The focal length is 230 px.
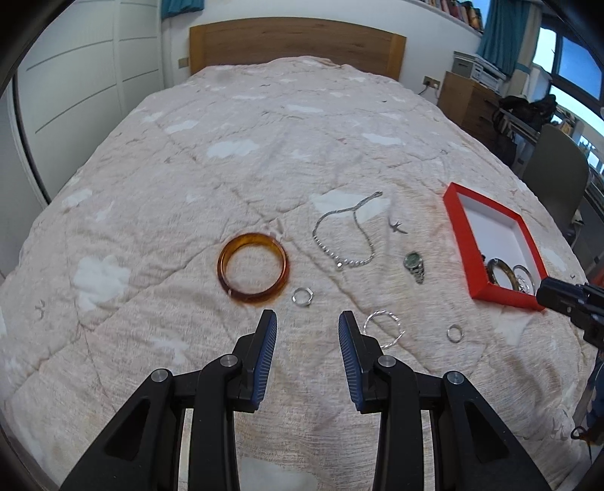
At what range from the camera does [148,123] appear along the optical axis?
536mm

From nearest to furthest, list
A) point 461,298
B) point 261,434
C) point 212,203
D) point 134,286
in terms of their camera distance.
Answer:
point 261,434
point 134,286
point 461,298
point 212,203

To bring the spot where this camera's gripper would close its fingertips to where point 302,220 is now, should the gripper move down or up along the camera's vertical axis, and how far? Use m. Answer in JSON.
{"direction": "up", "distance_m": 0.081}

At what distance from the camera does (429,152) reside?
527 millimetres

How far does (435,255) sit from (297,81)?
41.23 inches

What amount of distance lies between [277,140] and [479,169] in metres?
0.58

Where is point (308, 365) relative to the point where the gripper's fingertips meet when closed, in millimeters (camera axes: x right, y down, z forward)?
(1, 61, 60)

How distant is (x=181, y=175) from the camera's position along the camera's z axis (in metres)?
0.33

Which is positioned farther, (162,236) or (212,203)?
(212,203)

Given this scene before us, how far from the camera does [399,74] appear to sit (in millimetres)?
1273

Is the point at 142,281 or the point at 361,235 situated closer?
the point at 142,281

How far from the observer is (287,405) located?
0.547ft

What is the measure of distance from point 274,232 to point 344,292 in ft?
0.34

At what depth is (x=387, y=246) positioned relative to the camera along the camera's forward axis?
271 mm

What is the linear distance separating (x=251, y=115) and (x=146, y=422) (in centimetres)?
66.6

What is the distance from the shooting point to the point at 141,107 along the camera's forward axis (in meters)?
0.66

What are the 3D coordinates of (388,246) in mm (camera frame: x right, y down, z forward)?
(99, -14, 271)

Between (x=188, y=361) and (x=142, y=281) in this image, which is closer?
(x=188, y=361)

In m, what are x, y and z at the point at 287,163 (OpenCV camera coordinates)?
(-0.032, -0.158, 0.369)

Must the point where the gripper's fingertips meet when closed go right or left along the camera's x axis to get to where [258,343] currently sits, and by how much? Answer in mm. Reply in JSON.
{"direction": "left", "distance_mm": 20}

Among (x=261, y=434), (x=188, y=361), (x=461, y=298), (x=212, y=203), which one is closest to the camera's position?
(x=261, y=434)

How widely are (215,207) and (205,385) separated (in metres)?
0.26

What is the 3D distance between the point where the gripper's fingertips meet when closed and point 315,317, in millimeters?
89

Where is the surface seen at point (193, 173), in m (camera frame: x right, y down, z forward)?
(-0.191, -0.141, 0.339)

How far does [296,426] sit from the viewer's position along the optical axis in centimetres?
15.5

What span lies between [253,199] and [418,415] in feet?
0.98

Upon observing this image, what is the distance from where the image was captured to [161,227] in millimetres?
253
